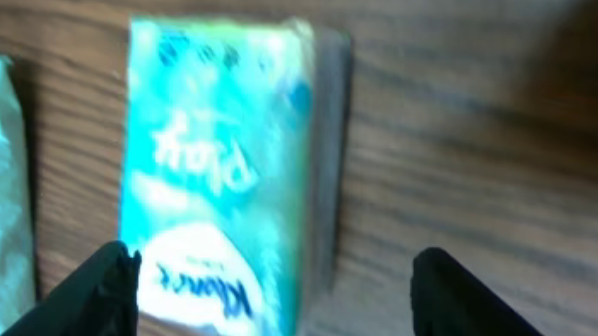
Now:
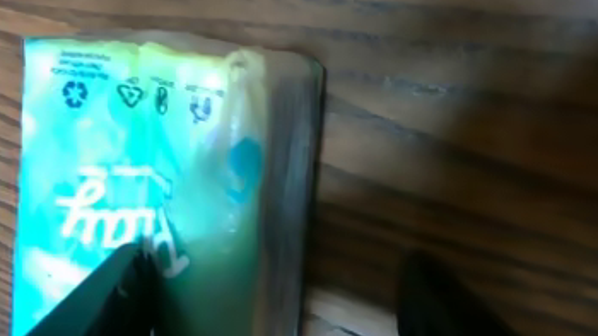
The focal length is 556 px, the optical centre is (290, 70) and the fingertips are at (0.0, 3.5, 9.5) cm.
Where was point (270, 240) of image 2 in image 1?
[316, 162]
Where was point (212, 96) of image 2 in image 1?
[274, 55]
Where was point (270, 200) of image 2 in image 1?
[317, 131]
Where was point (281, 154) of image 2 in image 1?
[324, 99]
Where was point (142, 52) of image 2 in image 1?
[218, 25]
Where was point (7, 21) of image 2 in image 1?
[102, 13]
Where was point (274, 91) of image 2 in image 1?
[319, 51]
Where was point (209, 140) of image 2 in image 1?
[273, 86]
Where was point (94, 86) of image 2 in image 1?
[183, 51]
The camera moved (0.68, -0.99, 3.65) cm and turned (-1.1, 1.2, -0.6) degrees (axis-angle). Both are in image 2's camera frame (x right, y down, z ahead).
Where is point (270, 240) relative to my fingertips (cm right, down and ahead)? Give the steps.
In image 1: (316, 162)
Lens distortion: small
With the camera's turn undone = (316, 162) rotated by (1.1, -1.2, 0.6) degrees = (303, 151)
Parallax in y = 151 - 240 = -89 px
Pixels from centre = 151 - 70 = 81 px
Depth = (focal length * move down - pixels from centre * move ahead) / parallax = (556 * (-0.99) - 81 * 3.65) / (-89) = (-550.44 - 295.65) / (-89) = -846.09 / (-89) = 9.5 cm
Right of the camera = (x - centre x) * depth / focal length = (270 - 290) * 9.5 / 556 = -0.3 cm
Down from the camera = (y - centre y) * depth / focal length = (240 - 70) * 9.5 / 556 = 2.9 cm
Offset = (right, down, depth) - fingertips = (-0.3, 2.9, 9.5) - (0.0, 3.5, 9.5) = (-0.3, -0.6, 0.0) cm
Is that point where the fingertips would close? yes
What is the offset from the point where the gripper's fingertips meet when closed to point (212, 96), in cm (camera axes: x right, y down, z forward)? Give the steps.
In image 1: (274, 55)
Lens distortion: small
With the camera's turn undone = (274, 55) rotated by (1.1, -1.2, 0.6) degrees = (263, 44)
Parallax in y = 44 - 96 = -52 px
Pixels from centre = 44 - 70 = -26 px
Depth = (focal length * move down - pixels from centre * move ahead) / parallax = (556 * (-0.99) - (-26) * 3.65) / (-52) = (-550.44 - (-94.9)) / (-52) = -455.54 / (-52) = 8.8 cm
Right of the camera = (x - centre x) * depth / focal length = (212 - 290) * 8.8 / 556 = -1.2 cm
Down from the camera = (y - centre y) * depth / focal length = (96 - 70) * 8.8 / 556 = 0.4 cm
Offset = (right, down, depth) - fingertips = (-1.2, 0.4, 8.8) - (0.0, 3.5, 9.5) = (-1.2, -3.1, -0.7) cm
Is that point where the fingertips would close? no
